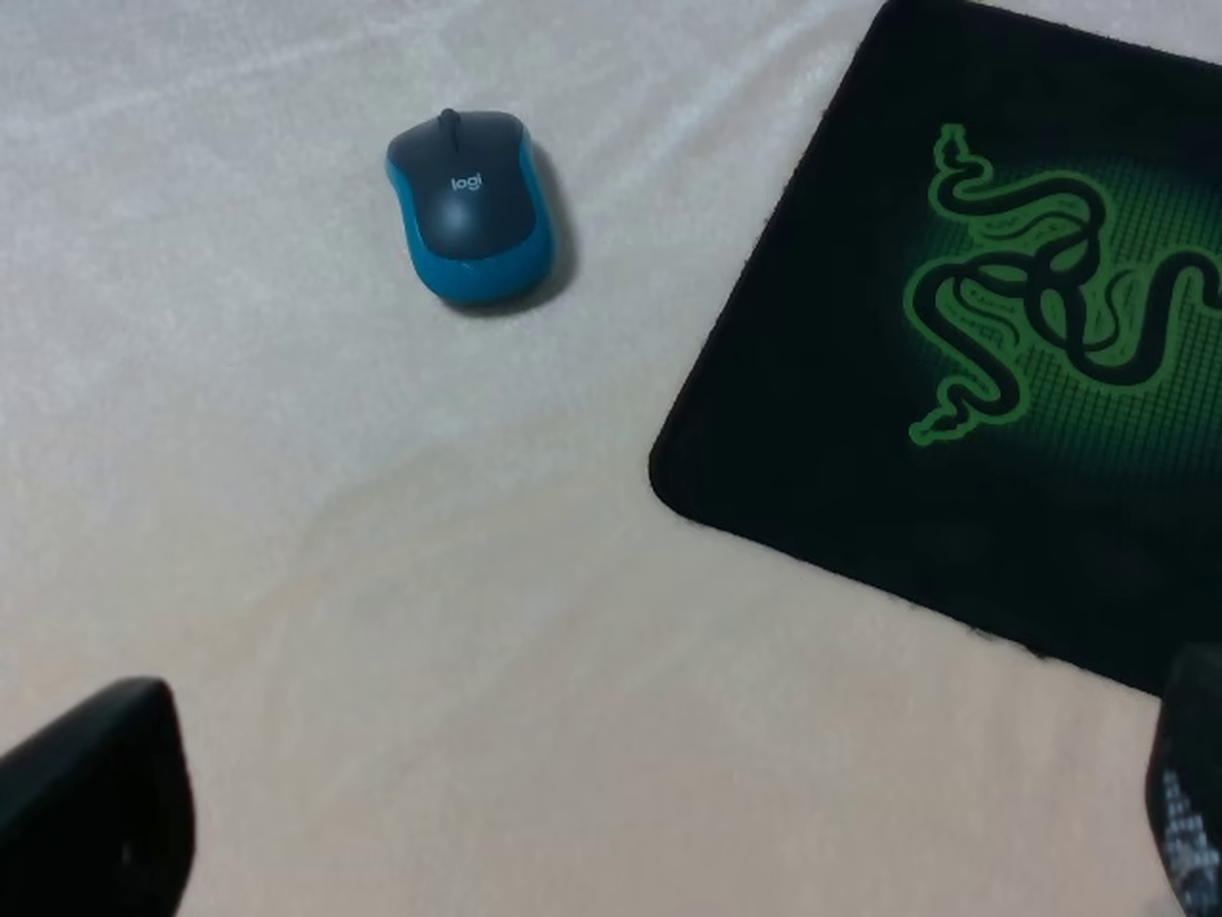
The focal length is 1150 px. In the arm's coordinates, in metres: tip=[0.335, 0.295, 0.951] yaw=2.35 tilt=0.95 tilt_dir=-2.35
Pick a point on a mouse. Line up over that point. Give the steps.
Mouse: at (474, 207)
Where the gripper would land: below the image
Error right in the image ~ -0.056 m
Error up in the image ~ 0.255 m
Image right, in the arm's axes = (cos(yaw), sin(yaw)) = (cos(2.35), sin(2.35)) = (-0.703, 0.711)
Image up, in the arm's axes = (-sin(yaw), cos(yaw)) = (-0.711, -0.703)
Move = error right * image right + error up * image up = -0.056 * (-0.703, 0.711) + 0.255 * (-0.711, -0.703) = (-0.142, -0.219) m
Target = tip + move = (0.335, 0.295) + (-0.142, -0.219) = (0.193, 0.076) m
Distance to move = sqrt((-0.142)**2 + (-0.219)**2) = 0.261 m
Already lined up (within 0.02 m)? 0.261 >= 0.02, so no
